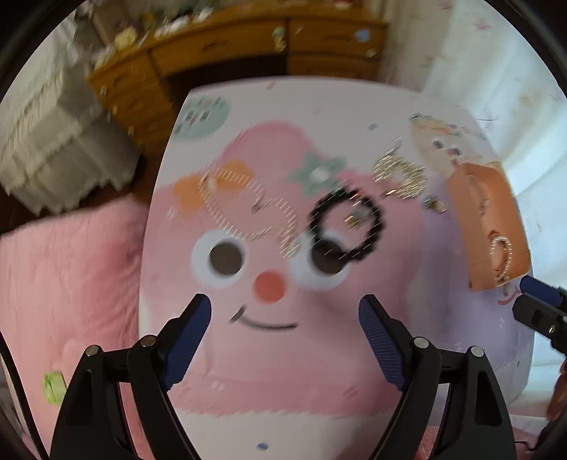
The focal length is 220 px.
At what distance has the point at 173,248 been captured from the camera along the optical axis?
24.3 cm

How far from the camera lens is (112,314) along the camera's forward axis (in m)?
0.36

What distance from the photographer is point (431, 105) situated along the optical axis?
312mm

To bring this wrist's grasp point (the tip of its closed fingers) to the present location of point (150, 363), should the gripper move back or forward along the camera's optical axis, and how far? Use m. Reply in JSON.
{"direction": "back", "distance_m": 0.073}

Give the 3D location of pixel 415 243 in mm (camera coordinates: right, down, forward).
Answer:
(160, 4, 230)

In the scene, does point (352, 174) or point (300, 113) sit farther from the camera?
point (300, 113)

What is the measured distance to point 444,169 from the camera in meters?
0.26

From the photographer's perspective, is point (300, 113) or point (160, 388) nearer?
point (160, 388)

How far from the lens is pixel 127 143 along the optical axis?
0.88 m

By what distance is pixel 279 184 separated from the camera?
0.856ft

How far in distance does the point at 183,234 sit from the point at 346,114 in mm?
299

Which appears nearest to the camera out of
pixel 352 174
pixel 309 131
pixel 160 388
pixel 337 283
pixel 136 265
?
pixel 160 388

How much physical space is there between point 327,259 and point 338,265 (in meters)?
0.01

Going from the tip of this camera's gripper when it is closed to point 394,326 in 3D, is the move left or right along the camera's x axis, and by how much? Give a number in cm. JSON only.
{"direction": "right", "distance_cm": 4.8}

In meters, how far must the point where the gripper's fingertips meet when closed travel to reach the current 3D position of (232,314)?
0.11

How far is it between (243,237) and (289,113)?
212 mm

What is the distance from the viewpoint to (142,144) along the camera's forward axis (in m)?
0.90

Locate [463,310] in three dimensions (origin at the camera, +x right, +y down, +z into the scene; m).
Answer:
(0.234, 0.092, 0.199)

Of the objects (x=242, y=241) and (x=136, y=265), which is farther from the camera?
(x=136, y=265)

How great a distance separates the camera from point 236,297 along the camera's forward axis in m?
0.22

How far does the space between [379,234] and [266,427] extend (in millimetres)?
258

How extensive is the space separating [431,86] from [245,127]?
1.612 feet

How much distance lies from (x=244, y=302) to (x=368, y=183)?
8.12 inches

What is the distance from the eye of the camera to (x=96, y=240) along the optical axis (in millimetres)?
380

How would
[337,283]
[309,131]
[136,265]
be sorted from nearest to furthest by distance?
[337,283], [309,131], [136,265]

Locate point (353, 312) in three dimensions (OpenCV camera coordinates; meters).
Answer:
(0.074, 0.076, 0.212)

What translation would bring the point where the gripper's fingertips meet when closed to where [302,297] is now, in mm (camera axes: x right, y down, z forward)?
(20, 25, 89)
